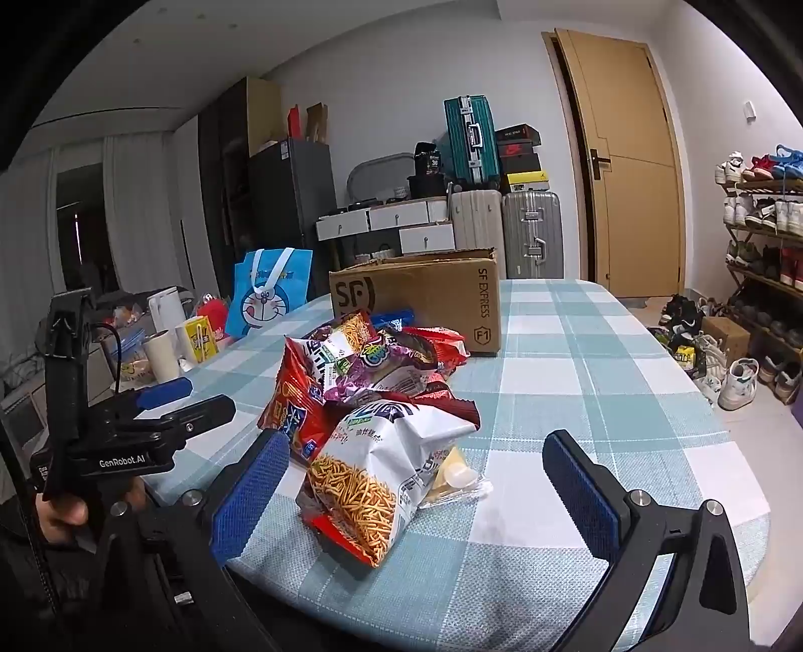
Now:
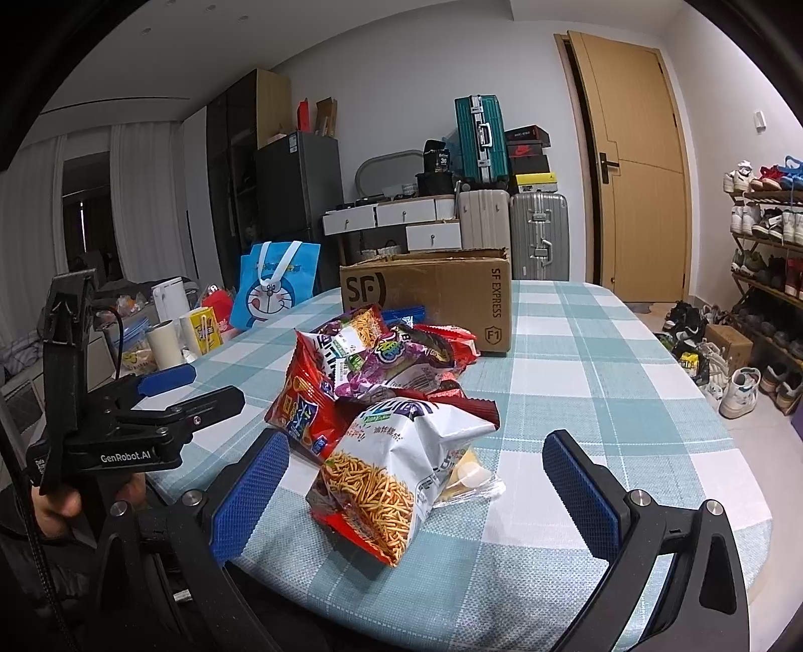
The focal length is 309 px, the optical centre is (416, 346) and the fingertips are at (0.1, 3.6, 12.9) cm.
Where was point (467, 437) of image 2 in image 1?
[448, 438]
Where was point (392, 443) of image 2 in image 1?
[372, 444]
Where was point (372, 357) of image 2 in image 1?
[358, 361]
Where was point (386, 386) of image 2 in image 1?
[372, 389]
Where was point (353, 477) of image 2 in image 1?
[336, 479]
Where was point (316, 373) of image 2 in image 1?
[305, 378]
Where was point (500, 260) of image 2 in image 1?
[486, 260]
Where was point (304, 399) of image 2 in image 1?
[293, 405]
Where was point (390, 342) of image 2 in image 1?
[375, 345]
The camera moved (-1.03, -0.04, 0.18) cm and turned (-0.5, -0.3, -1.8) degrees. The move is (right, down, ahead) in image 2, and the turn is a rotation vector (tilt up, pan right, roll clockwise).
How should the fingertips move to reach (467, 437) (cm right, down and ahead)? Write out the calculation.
Same point in image 1: (448, 438)
Lens distortion: too large to triangulate
Depth by eye ≈ 15.3 cm
Right of the camera ≈ 2.7 cm
Down from the camera ≈ 4.7 cm
Offset = (right, down, depth) - fingertips = (2.7, 4.7, 15.3) - (0.1, 3.6, 12.9) = (2.6, 1.1, 2.4) cm
Between the fingers? no
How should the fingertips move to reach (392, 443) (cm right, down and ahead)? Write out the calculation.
Same point in image 1: (372, 444)
Lens distortion: small
With the camera's turn undone = (372, 444) rotated by (0.5, 0.3, 1.8) degrees = (371, 440)
Shift in x = 371 - 392 = -21 px
Pixels from centre = 371 - 416 = -45 px
Depth = (focal length * move right - pixels from centre * move ahead) / shift = (309 * (-1.03) - (-45) * 0.18) / (-21) = (-318.27 - (-8.1)) / (-21) = -310.17 / (-21) = 14.8 cm
Right of the camera ≈ -1.2 cm
Down from the camera ≈ 4.8 cm
Offset = (right, down, depth) - fingertips = (-1.2, 4.8, 14.8) - (0.1, 3.6, 12.9) = (-1.3, 1.2, 1.9) cm
Between the fingers? no
